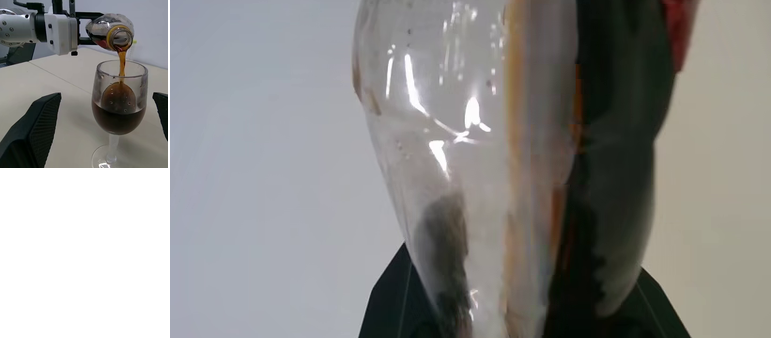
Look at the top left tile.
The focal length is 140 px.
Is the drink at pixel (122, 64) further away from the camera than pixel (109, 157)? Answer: no
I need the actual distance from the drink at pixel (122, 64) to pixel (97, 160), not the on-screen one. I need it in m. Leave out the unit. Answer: 0.168
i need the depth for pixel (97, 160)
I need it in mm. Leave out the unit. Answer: 233
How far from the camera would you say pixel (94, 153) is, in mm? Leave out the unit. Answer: 244
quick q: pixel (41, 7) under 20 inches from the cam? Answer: yes
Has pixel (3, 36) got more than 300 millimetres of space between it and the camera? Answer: no
